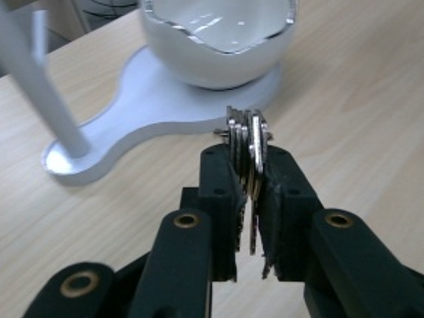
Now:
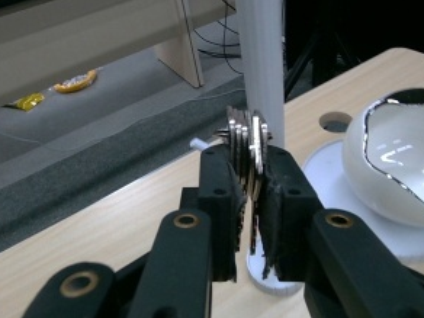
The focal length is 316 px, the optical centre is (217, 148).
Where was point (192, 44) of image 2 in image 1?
[75, 3]
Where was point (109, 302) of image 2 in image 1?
on the gripper
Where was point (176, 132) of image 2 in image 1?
hidden
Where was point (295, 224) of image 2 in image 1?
on the gripper
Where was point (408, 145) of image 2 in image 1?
[217, 19]
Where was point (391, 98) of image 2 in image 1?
out of view
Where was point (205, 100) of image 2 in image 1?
hidden
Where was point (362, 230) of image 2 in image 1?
on the gripper
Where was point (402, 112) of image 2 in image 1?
out of view
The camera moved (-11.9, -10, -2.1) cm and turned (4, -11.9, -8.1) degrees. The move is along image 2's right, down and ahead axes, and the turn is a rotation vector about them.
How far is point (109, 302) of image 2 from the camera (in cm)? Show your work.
In image 1: it moves with the camera, so can't triangulate
Depth by eye ≈ 5.6 cm
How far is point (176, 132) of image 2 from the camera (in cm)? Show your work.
In image 1: hidden, so can't triangulate
Depth by eye ≈ 152.3 cm
